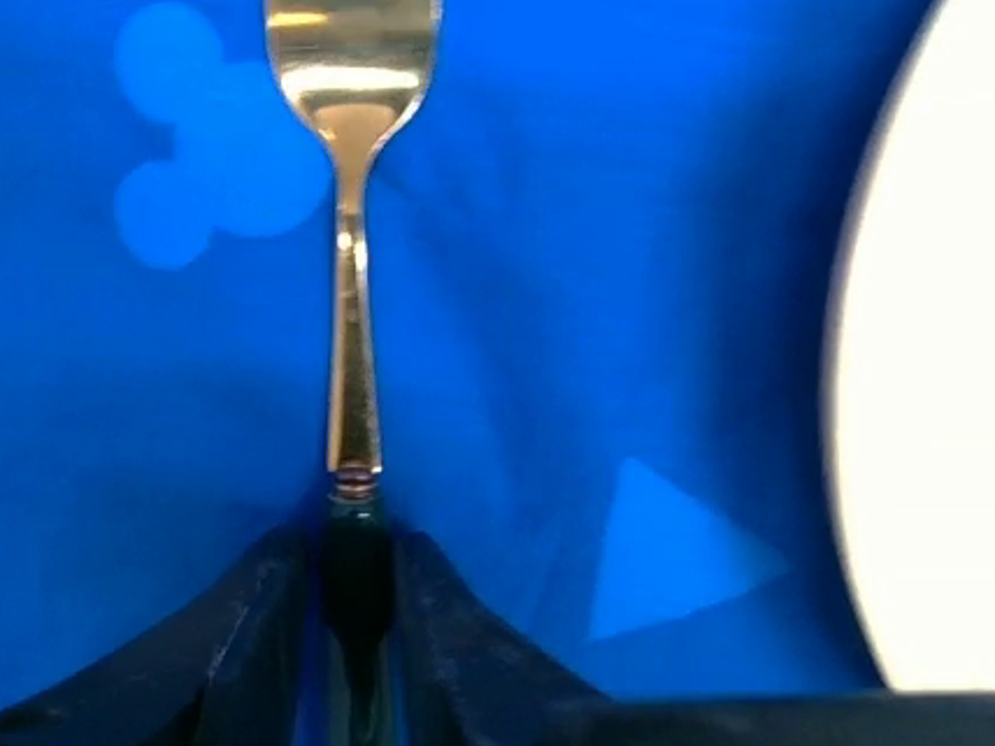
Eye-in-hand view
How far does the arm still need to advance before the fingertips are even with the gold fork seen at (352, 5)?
4.6 cm
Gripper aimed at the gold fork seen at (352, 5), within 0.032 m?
no
